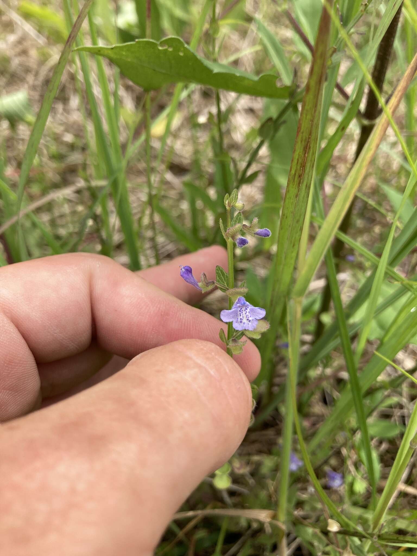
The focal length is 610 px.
depth at the reddish plant stem @ 365,136 (mm)	279
the dark green broad leaf @ 184,68 actual length (mm)	87
the flower pair on stem @ 225,281 grasp width (mm)	20
the green grass blade @ 347,356 range from camera (mm)	255
3D distance between the flower pair on stem @ 225,281 and the reddish plant stem @ 365,136 (mm)	109
